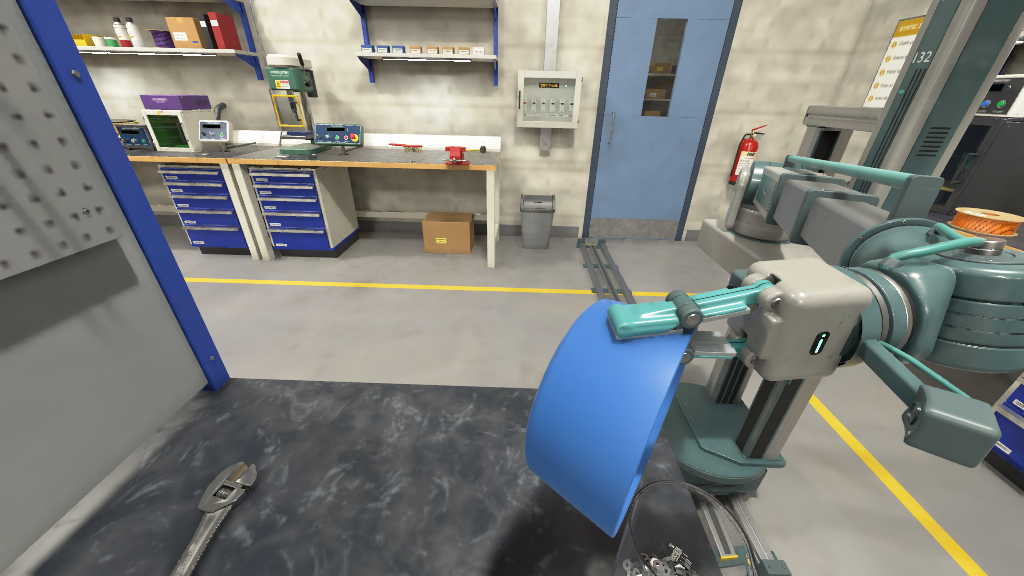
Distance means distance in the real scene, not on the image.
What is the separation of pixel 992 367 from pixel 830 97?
4106 millimetres

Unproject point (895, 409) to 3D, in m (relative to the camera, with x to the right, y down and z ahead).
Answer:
(1.857, 0.588, 1.746)

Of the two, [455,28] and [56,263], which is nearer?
[56,263]

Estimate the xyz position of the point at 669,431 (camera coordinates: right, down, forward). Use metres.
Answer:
(0.572, 0.522, 1.311)

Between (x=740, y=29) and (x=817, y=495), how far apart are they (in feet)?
10.809

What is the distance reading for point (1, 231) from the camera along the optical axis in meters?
0.351

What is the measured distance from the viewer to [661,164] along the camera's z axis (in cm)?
336.8

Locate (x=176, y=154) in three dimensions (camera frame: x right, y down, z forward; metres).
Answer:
(-2.578, -1.026, 2.771)

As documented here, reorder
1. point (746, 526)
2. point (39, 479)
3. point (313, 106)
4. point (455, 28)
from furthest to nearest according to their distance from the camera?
point (313, 106), point (455, 28), point (746, 526), point (39, 479)

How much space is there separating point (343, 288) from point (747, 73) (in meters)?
3.711

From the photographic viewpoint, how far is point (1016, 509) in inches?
52.26

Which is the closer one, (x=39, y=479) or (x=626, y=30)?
(x=39, y=479)

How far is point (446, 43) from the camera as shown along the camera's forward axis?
117.16 inches

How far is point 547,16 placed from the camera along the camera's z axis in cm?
282.4

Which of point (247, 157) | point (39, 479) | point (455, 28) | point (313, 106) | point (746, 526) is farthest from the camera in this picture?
point (313, 106)

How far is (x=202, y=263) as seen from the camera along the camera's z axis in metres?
3.019

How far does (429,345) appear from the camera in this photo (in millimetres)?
2110

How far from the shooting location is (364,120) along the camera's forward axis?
3270 mm

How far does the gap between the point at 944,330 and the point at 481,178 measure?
11.409 feet

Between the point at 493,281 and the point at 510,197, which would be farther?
the point at 510,197

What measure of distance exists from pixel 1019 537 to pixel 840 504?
0.546 metres

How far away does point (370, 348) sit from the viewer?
2.075 m

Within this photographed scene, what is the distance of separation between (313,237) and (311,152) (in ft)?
2.221
